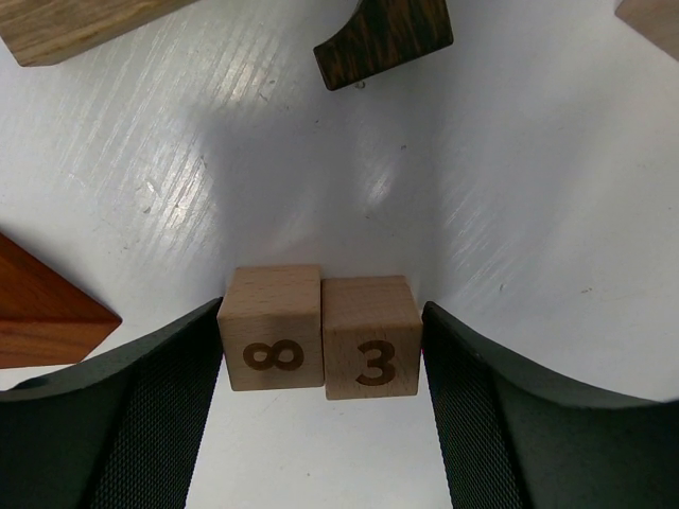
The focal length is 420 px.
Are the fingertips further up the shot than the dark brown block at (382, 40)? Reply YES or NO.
NO.
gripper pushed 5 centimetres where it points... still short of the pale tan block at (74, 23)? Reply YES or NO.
NO
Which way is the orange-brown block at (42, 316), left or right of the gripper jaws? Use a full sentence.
The side of the gripper that the orange-brown block at (42, 316) is on is the left.
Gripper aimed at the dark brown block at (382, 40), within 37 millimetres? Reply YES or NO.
NO
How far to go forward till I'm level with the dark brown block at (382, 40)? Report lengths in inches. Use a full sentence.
Ignoring sideways offset, the dark brown block at (382, 40) is ahead of the fingertips along the gripper's axis by 0.4 inches.
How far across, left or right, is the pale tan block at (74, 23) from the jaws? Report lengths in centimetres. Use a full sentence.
Centering the tool tip on the pale tan block at (74, 23) calls for a sideways translation of 5.7 centimetres left.
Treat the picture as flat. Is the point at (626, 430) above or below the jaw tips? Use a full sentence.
The point at (626, 430) appears below the jaw tips in the picture.
